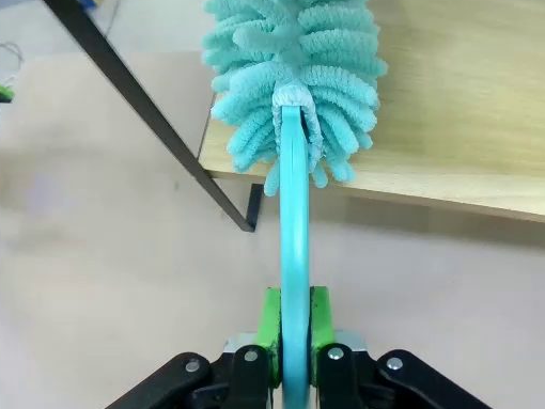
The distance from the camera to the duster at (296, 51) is 12.7 cm.
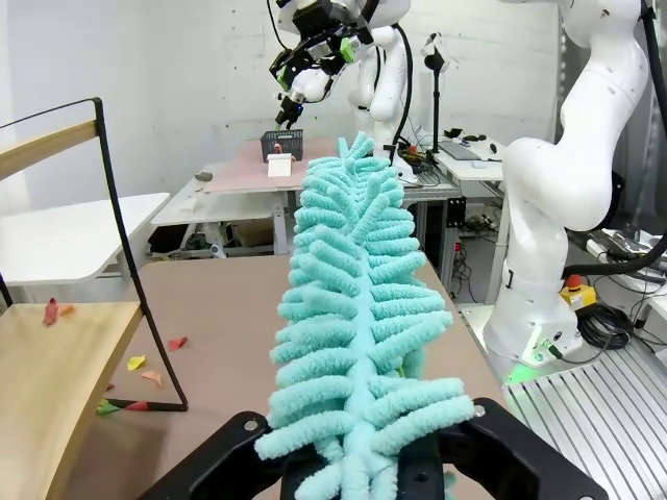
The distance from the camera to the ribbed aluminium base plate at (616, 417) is 49.3 cm.
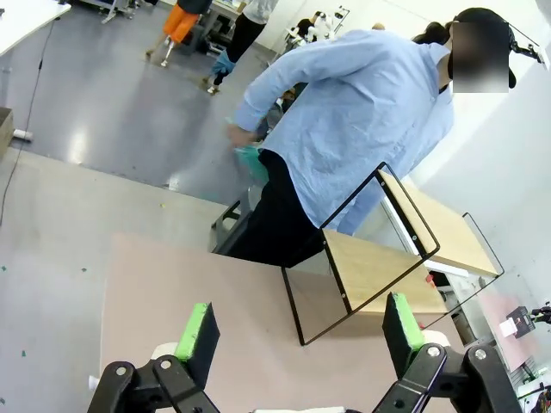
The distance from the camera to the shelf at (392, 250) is 78.0 cm.
